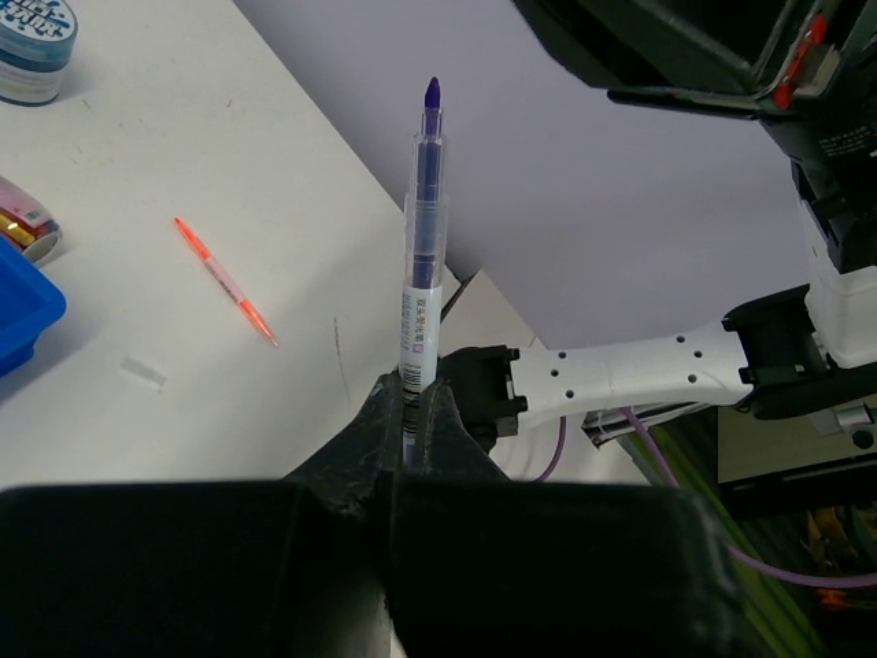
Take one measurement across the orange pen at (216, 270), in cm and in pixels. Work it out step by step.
Real span ≈ 14.5 cm
Edges: (175, 218), (277, 346)
Span in pixels = √((277 - 175)² + (346 - 218)²) = 164 px
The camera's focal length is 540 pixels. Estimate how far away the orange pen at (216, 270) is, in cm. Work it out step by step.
Distance = focal length × real span / span in pixels = 540 × 14.5 / 164 = 47.7 cm
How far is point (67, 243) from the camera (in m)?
0.410
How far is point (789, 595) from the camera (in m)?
3.306
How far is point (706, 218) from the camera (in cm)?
61.9
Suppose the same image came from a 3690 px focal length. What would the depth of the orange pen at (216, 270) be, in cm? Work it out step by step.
Distance = focal length × real span / span in pixels = 3690 × 14.5 / 164 = 326.2 cm
